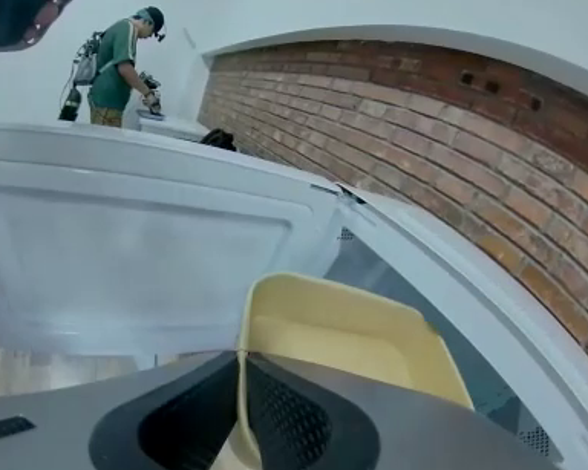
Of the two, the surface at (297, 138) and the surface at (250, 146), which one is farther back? The surface at (250, 146)
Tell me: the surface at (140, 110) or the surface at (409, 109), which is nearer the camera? The surface at (409, 109)
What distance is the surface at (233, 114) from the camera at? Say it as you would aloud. One thousand four hundred ninety-four millimetres
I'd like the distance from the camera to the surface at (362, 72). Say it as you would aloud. Seven hundred fifty-two millimetres
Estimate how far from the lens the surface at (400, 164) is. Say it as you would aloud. Six hundred seventy-four millimetres
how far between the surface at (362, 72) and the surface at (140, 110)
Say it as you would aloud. One thousand six hundred seventy-five millimetres
